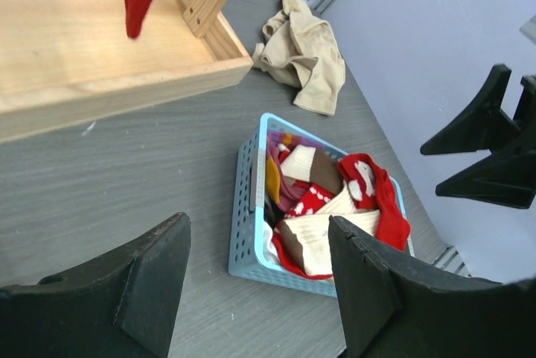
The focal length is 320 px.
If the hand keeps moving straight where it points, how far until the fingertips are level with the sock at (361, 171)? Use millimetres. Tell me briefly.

About 215 millimeters.

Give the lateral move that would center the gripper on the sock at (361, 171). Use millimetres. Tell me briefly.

Roughly 139 millimeters to the right for the sock at (361, 171).

